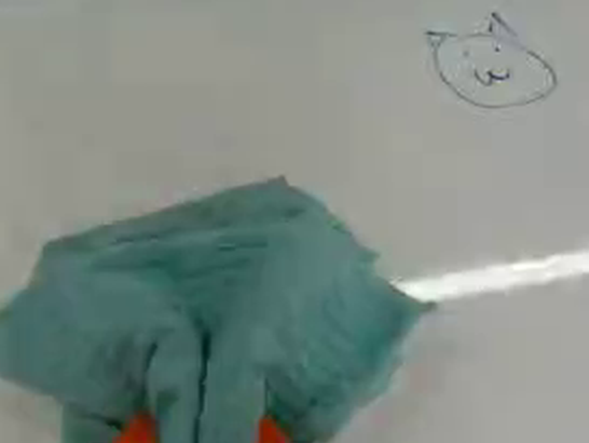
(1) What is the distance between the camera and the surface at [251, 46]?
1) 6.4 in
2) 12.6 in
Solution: 2) 12.6 in
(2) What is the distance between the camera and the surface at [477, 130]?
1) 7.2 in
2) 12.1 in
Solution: 2) 12.1 in
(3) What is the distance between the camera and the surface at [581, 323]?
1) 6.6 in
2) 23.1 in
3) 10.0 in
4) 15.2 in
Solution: 3) 10.0 in
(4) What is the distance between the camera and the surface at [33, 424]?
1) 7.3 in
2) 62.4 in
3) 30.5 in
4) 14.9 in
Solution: 1) 7.3 in
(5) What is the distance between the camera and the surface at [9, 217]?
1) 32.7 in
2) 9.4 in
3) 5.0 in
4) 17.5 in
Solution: 2) 9.4 in
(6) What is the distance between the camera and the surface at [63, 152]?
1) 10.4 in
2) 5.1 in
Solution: 1) 10.4 in
